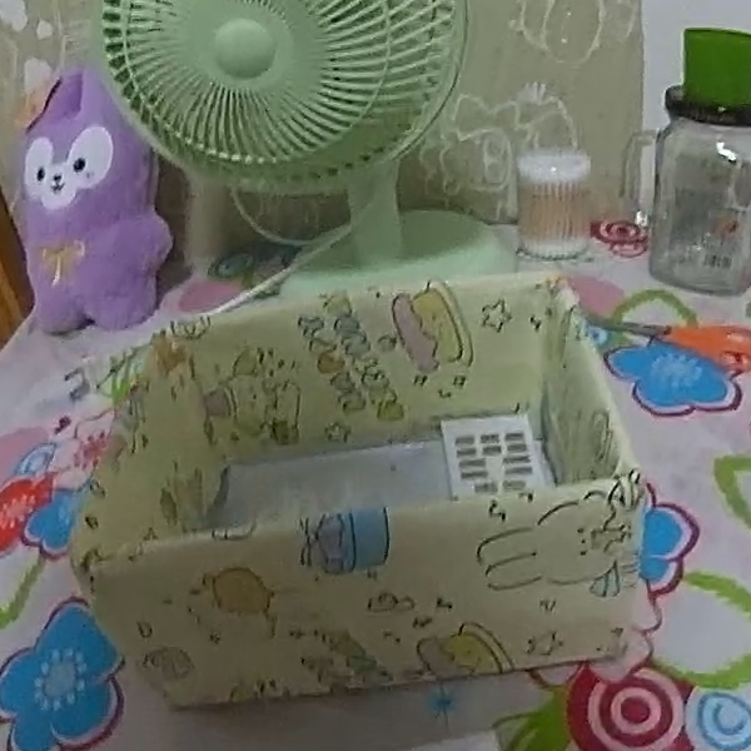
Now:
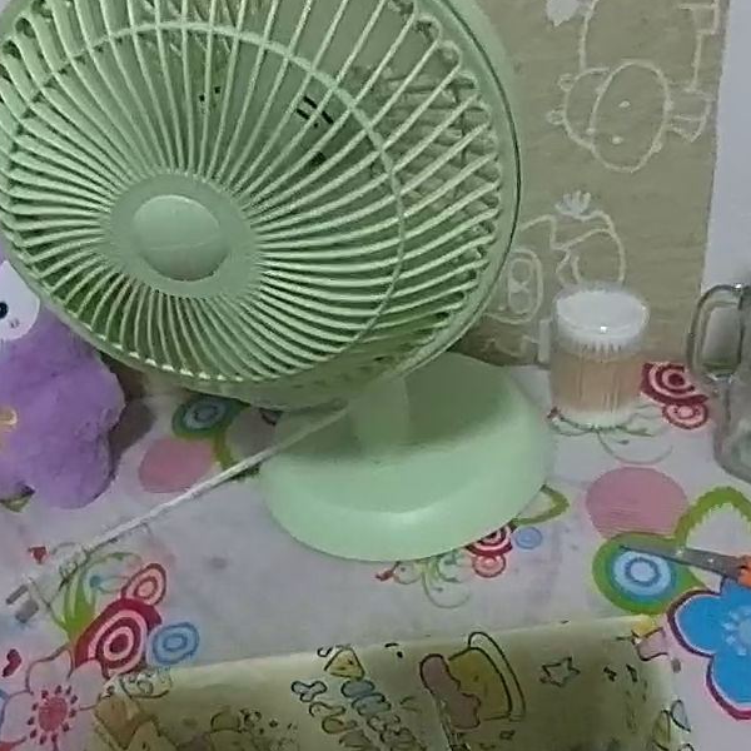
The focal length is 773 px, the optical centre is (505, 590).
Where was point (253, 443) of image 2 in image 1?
[274, 272]
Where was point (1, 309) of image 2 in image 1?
[80, 164]
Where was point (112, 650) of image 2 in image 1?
hidden
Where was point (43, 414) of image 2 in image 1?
[106, 246]
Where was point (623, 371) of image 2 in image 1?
[573, 209]
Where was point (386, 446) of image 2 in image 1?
[381, 259]
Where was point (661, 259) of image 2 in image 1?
[606, 134]
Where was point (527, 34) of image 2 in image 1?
out of view
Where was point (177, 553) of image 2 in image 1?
hidden
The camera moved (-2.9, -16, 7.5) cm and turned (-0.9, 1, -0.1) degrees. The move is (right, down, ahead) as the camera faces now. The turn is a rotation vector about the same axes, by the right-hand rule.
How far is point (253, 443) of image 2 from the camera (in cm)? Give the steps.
Match in image 1: (274, 272)
Lens distortion: too large to triangulate
Depth ≈ 47.0 cm
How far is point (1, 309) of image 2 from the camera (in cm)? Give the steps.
Match in image 1: (80, 164)
Lens distortion: too large to triangulate
Depth ≈ 36.0 cm
